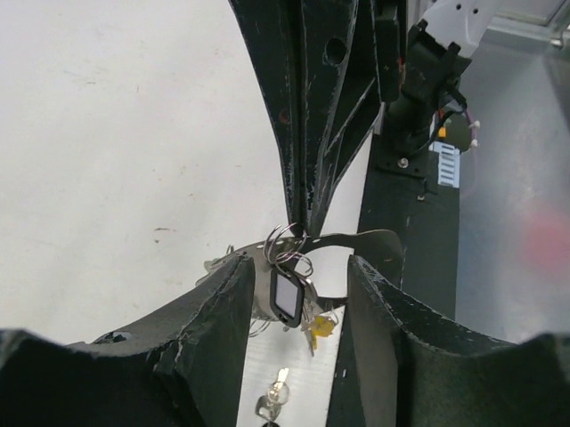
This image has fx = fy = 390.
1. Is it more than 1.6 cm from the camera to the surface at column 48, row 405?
yep
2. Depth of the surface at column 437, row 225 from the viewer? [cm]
I'd estimate 49.1 cm.
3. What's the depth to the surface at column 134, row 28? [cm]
I'd say 61.5 cm.
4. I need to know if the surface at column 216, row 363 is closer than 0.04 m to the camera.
nope
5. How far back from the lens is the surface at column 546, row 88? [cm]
It's about 61.3 cm away.
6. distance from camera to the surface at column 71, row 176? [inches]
Roughly 19.6 in.
